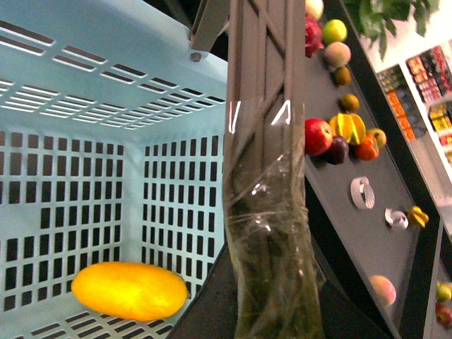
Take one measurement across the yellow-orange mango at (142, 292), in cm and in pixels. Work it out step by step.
Real span ≈ 11.9 cm
Endpoints: (72, 281), (186, 300)
Span in the image = sqrt((186 - 72)^2 + (300 - 281)^2) = 116 px
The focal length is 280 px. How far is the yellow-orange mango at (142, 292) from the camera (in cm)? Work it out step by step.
Distance from the camera = focal length * real span / span in the image = 280 * 11.9 / 116 = 28.7 cm
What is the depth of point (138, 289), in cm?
27.6
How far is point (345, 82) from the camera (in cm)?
101.8
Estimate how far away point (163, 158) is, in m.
0.338
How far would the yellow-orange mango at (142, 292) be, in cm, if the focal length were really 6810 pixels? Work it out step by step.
Distance from the camera = focal length * real span / span in the image = 6810 * 11.9 / 116 = 698.6 cm
